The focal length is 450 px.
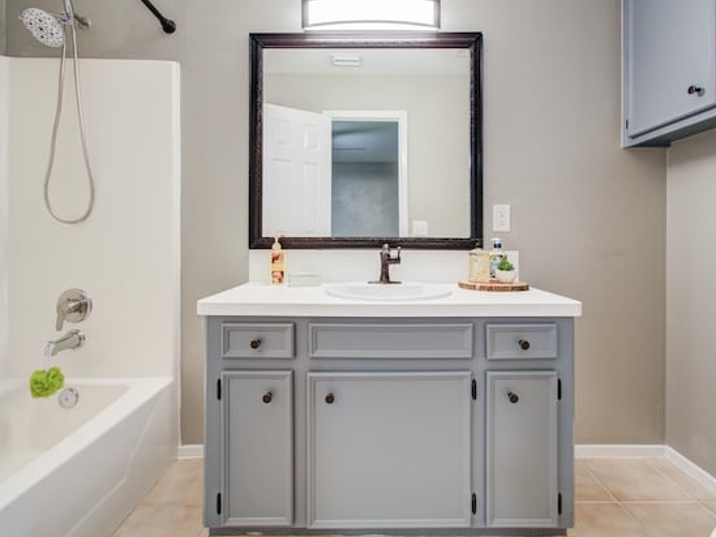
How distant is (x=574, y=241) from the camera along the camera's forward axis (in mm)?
1989

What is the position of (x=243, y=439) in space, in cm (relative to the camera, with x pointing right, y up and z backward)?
(-36, -54, -143)

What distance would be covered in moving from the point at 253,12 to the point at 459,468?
2019mm

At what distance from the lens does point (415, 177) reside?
1.95 m

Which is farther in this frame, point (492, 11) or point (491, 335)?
point (492, 11)

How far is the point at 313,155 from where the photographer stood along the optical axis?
195cm

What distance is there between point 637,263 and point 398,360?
1.31 metres

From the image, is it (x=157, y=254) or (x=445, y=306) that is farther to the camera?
(x=157, y=254)

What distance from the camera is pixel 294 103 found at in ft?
6.50

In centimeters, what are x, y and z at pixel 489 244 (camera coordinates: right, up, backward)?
(59, 11, -199)

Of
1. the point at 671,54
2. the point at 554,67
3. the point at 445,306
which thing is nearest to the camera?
the point at 445,306

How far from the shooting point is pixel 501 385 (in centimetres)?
140

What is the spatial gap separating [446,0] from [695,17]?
0.96m

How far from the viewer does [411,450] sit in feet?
4.64

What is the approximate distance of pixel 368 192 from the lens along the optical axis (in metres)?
1.95

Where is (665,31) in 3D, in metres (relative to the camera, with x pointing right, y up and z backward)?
(1.17, 0.90, -1.66)

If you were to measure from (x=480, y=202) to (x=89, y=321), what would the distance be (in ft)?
5.78

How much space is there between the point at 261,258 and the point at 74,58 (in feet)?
3.45

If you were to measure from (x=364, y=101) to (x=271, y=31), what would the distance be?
52 cm

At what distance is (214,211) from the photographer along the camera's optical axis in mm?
2029

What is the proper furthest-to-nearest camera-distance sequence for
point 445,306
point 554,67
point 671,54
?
point 554,67
point 671,54
point 445,306

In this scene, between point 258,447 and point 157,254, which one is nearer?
point 258,447

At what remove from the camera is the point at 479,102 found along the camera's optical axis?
195cm
